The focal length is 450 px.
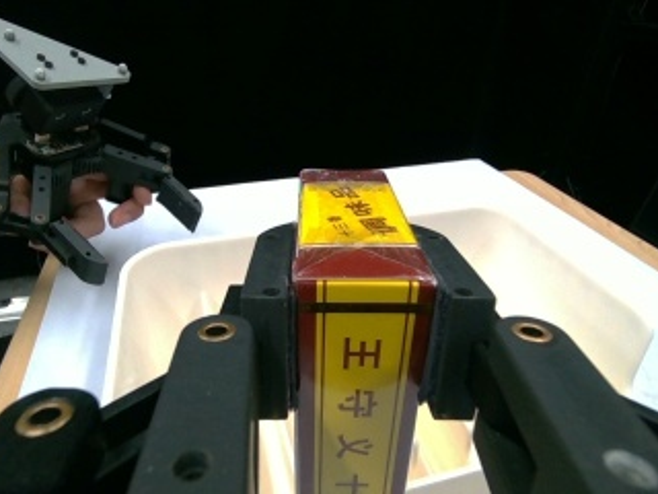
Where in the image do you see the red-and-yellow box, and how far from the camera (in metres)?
(358, 340), 0.083 metres

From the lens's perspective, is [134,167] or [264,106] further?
[264,106]

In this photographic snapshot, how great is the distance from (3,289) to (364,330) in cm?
161.1

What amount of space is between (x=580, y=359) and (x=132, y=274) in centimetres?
21.1

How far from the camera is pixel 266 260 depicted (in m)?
0.091

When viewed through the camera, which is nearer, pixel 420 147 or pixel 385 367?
pixel 385 367

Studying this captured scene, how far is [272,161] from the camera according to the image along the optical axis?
110.8cm

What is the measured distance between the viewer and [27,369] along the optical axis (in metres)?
0.283

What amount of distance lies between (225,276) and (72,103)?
14.2 centimetres

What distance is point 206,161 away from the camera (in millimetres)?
1067

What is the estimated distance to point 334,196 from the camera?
11.4cm

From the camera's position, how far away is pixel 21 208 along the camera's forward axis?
265 millimetres

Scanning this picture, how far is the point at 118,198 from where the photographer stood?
1.058 feet

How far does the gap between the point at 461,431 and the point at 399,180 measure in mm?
337

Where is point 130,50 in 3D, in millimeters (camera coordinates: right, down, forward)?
(-411, -407, 903)

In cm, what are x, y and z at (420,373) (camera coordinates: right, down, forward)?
(1.8, 2.4, 8.7)

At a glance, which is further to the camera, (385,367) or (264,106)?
(264,106)

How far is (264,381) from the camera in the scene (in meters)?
0.082
